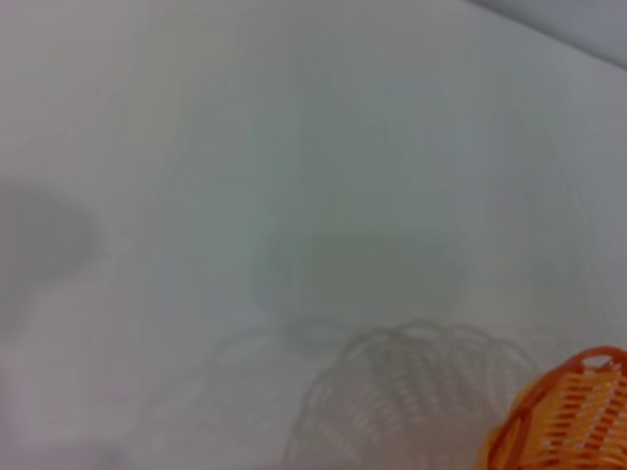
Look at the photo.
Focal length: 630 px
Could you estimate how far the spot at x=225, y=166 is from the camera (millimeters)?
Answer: 249 mm
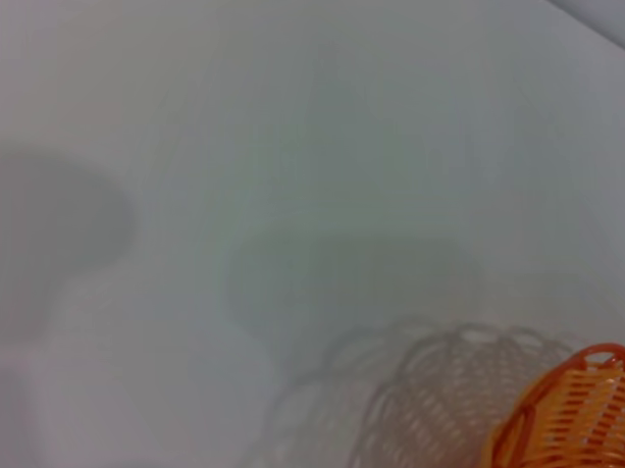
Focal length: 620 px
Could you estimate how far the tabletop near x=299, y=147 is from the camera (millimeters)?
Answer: 222 mm
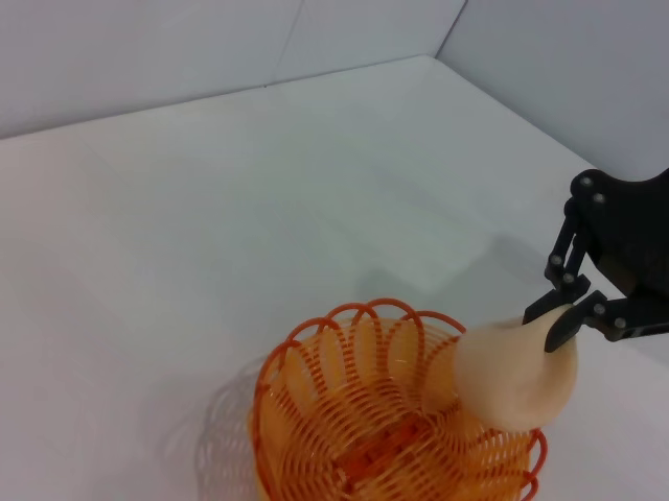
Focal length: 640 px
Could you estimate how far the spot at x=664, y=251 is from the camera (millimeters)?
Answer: 275 mm
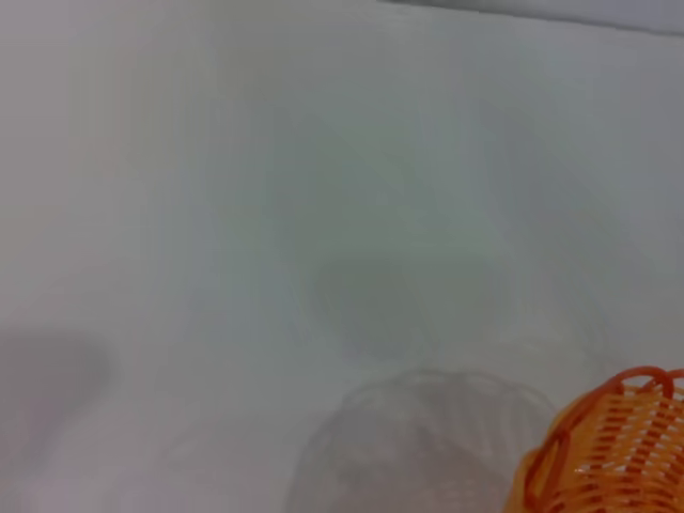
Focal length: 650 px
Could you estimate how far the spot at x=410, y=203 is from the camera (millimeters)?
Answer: 348 mm
